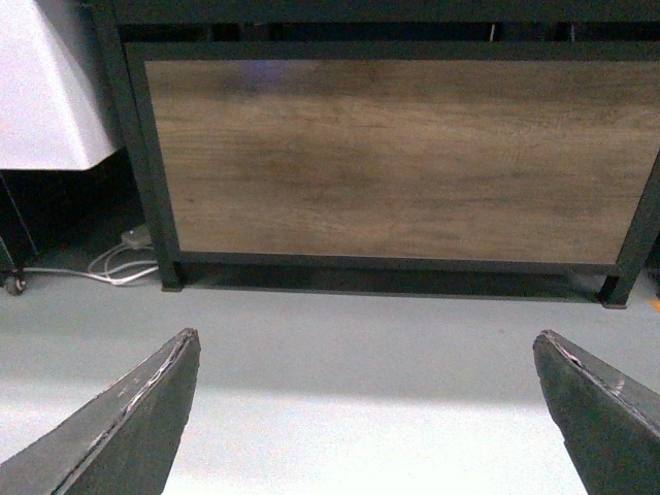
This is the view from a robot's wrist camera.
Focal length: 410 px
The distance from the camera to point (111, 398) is 7.3 cm.
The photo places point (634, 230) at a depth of 83.3 cm.
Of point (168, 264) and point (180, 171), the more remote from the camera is point (168, 264).
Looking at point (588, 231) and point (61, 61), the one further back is point (588, 231).
